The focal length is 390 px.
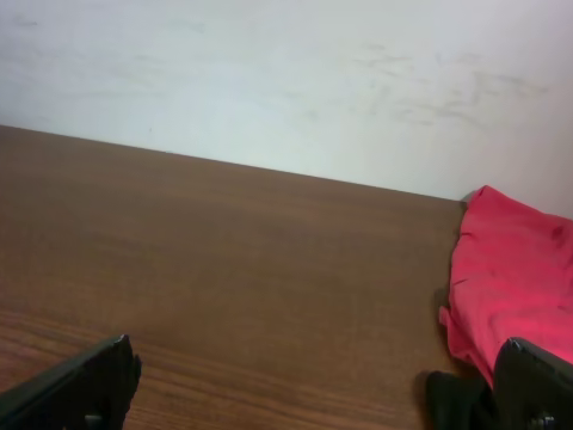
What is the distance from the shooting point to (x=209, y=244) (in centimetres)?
44.2

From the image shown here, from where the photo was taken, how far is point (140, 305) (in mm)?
350

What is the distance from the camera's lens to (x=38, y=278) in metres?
0.370

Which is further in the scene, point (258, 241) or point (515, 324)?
point (258, 241)

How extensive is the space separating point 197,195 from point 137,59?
243mm

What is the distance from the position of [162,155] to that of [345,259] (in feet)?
1.225

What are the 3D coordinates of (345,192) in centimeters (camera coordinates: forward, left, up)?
(59.1, -9.1, 3.4)

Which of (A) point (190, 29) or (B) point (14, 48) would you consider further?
(B) point (14, 48)

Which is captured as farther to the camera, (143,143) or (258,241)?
(143,143)

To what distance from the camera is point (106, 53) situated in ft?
2.002

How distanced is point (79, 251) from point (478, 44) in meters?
0.544

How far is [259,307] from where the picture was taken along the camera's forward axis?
1.175ft

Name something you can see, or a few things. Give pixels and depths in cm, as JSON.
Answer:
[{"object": "black garment", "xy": [456, 400], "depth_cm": 25.8}, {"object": "T-shirt", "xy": [558, 287], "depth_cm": 39.2}]

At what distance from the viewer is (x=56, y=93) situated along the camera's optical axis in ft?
2.167

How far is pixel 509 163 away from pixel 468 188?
0.224ft

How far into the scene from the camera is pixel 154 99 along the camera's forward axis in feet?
2.066

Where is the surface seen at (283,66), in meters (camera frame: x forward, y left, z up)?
(0.563, 0.003, 0.216)

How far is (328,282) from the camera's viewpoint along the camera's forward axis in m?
0.397
